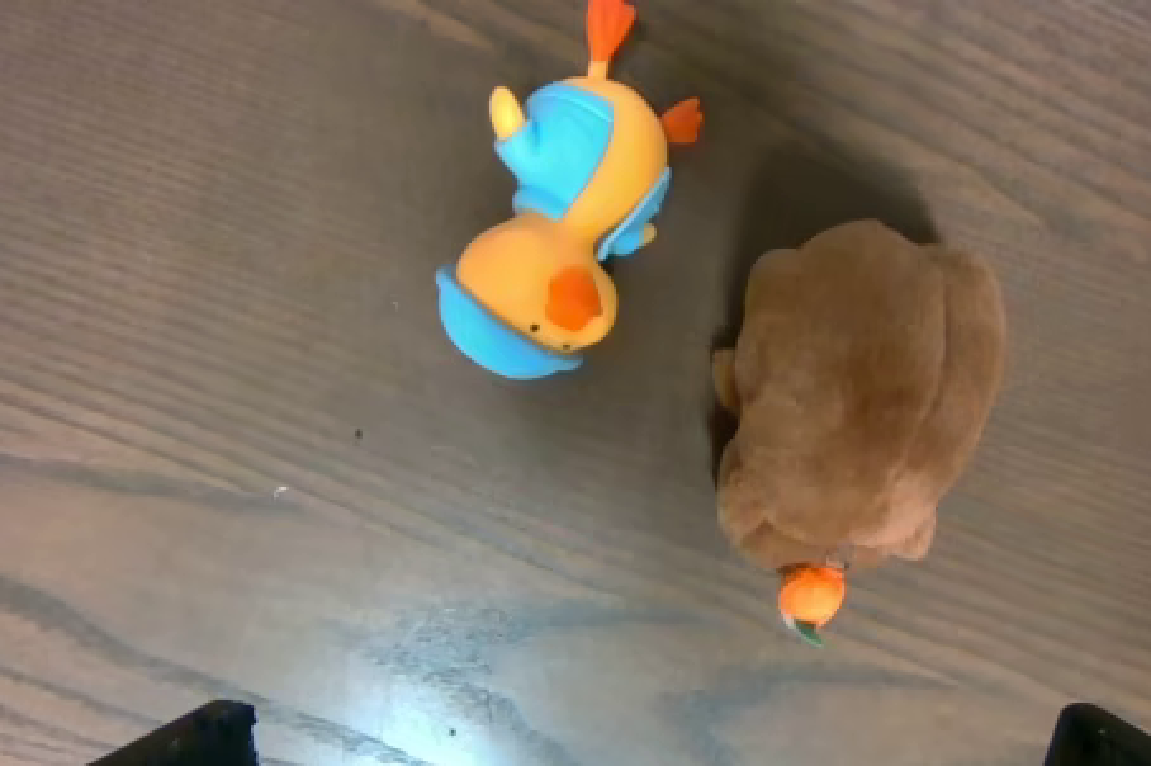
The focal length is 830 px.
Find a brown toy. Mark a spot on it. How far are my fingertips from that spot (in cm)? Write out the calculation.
Where the fingertips would meet: at (632, 750), depth ≈ 9.5 cm
Brown toy: at (863, 394), depth ≈ 22.5 cm
Forward = object depth - fingertip depth = 22.5 - 9.5 = 13.0 cm
Right of the fingertips ≈ 6.2 cm
Down from the fingertips ≈ -5.1 cm
Straight-line distance = √(forward² + right² + down²) = √(13.0² + 6.2² + (-5.1)²) = 15.3 cm
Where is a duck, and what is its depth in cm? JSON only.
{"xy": [551, 229], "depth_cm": 25.6}
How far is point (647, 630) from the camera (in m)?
0.299
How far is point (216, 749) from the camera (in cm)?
8.7
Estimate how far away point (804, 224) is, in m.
0.312
